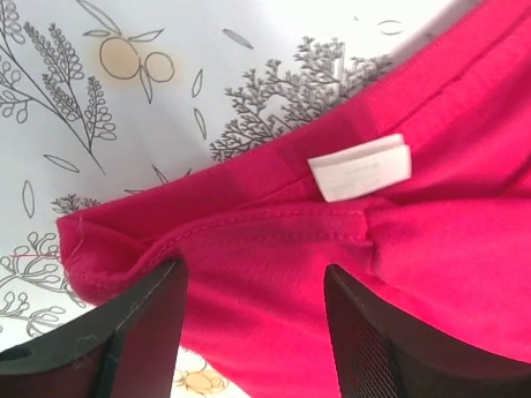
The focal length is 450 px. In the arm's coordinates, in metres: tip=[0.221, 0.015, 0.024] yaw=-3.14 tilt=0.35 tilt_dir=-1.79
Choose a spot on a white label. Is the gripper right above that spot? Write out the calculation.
White label: at (358, 171)
Where the gripper would land: (250, 264)
Error right in the picture ≈ 0.033 m
Error up in the picture ≈ 0.035 m
Picture right, in the arm's axes = (cos(yaw), sin(yaw)) = (cos(-3.14), sin(-3.14)) = (-1.000, -0.002)
Picture up, in the arm's axes = (-sin(yaw), cos(yaw)) = (0.002, -1.000)
Move = error right × picture right + error up × picture up = 0.033 × (-1.000, -0.002) + 0.035 × (0.002, -1.000) = (-0.033, -0.035) m
New position = tip + move = (0.221, 0.015) + (-0.033, -0.035) = (0.188, -0.020) m
Length of the move = √((-0.033)² + (-0.035)²) = 0.048 m
Lined up (within 0.02 m)? 0.048 ≥ 0.02, so no
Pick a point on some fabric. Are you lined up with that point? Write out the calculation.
Fabric: at (501, 246)
Where the gripper would land: (250, 264)
Error right in the picture ≈ 0.085 m
Error up in the picture ≈ 0.007 m
Picture right, in the arm's axes = (cos(yaw), sin(yaw)) = (cos(-3.14), sin(-3.14)) = (-1.000, -0.002)
Picture up, in the arm's axes = (-sin(yaw), cos(yaw)) = (0.002, -1.000)
Move = error right × picture right + error up × picture up = 0.085 × (-1.000, -0.002) + 0.007 × (0.002, -1.000) = (-0.085, -0.007) m
New position = tip + move = (0.221, 0.015) + (-0.085, -0.007) = (0.136, 0.008) m
Length of the move = √((-0.085)² + (-0.007)²) = 0.085 m
Lined up (within 0.02 m)? 0.085 ≥ 0.02, so no
